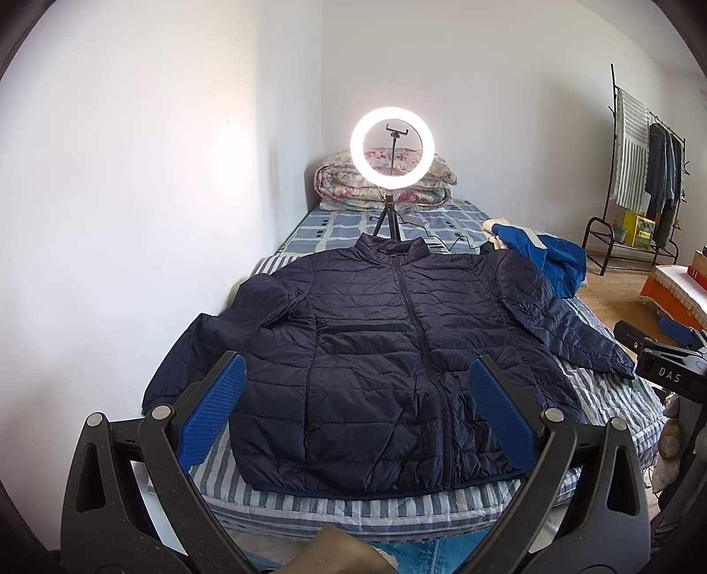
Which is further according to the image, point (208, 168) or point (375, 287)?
point (375, 287)

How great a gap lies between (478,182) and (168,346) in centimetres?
193.3

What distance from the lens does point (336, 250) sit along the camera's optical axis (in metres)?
0.815

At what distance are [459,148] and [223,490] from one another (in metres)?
1.975

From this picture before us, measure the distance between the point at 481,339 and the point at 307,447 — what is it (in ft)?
1.211

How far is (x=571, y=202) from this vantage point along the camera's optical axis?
1645 millimetres

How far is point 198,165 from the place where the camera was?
0.445m

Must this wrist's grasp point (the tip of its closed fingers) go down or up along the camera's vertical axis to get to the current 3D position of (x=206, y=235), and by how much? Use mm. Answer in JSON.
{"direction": "up", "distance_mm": 129}

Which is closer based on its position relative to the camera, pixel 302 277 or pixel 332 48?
pixel 302 277

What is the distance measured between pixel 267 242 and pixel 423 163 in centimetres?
56.4

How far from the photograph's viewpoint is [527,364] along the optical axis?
411 mm

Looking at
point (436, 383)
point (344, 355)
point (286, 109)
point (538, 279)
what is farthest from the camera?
point (286, 109)

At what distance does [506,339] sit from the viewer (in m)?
0.474

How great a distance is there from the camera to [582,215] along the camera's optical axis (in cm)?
167.1

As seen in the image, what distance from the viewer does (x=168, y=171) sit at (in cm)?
36.0

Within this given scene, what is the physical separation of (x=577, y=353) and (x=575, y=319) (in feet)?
0.444

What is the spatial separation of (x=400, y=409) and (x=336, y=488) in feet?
0.453

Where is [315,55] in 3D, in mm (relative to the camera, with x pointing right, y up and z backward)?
(-229, 1320, -1192)

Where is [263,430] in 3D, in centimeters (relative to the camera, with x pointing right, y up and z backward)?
(-11.8, -19.5, -29.9)

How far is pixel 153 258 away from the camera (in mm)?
354

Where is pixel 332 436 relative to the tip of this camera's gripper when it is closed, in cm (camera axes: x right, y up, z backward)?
(-2.8, -16.3, -17.3)

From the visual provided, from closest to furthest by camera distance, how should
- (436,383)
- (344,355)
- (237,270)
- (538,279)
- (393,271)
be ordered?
(436,383)
(344,355)
(538,279)
(237,270)
(393,271)

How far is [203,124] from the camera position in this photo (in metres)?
0.427

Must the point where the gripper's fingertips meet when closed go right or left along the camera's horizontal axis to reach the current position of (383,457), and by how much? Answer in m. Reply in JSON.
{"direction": "right", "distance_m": 0.036}

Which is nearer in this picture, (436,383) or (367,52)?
(436,383)

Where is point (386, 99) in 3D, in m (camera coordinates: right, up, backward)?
(0.204, 1.161, -1.472)

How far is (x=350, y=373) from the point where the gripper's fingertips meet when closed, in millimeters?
296
